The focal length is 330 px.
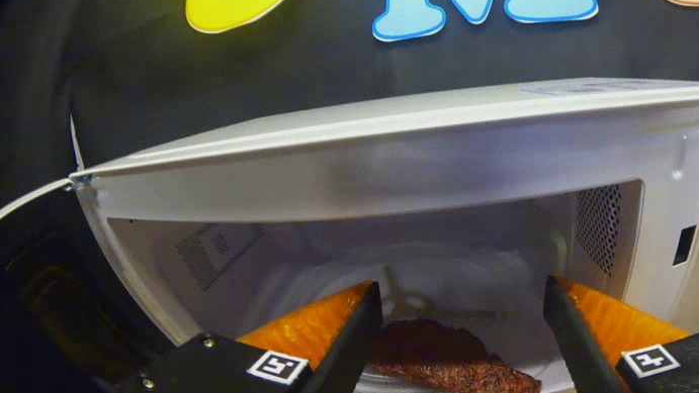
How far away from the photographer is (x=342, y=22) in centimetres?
43.9

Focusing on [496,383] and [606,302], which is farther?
[496,383]

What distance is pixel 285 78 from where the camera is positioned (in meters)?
0.487

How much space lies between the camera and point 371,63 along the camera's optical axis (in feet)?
1.474

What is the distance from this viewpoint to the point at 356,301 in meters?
0.144

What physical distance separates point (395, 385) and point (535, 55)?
47.6 centimetres

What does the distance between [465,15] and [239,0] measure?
0.393 meters

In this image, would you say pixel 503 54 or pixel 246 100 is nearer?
pixel 503 54

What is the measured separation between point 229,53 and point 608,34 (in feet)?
1.998

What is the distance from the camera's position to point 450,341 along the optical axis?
20.9cm

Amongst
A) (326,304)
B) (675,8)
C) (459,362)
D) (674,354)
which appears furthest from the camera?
(675,8)

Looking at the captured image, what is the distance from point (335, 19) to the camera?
1.445ft

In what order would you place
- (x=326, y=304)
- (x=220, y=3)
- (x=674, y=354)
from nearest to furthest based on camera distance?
(x=674, y=354) → (x=326, y=304) → (x=220, y=3)

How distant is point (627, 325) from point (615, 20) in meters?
0.495

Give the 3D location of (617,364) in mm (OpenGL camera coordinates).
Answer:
(69, -62, -61)

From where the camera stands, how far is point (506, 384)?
157 mm

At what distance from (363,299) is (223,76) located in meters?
0.510

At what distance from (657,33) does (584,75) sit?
6.20 inches

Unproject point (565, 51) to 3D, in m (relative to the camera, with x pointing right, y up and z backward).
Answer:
(0.292, 0.236, -0.347)

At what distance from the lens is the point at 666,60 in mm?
274

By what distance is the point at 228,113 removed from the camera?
1.721 ft

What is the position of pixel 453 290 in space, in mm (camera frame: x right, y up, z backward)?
(88, -101, -283)

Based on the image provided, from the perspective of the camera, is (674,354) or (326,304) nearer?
(674,354)
